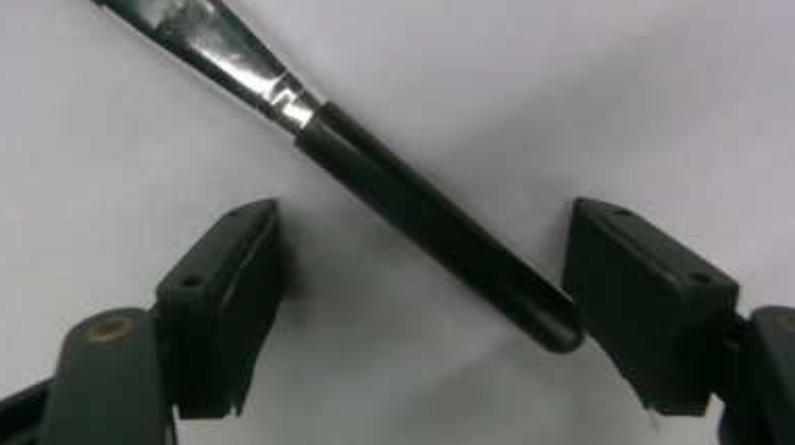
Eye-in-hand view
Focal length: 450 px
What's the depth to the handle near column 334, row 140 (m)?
about 0.080 metres
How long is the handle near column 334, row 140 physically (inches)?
about 2.6 inches
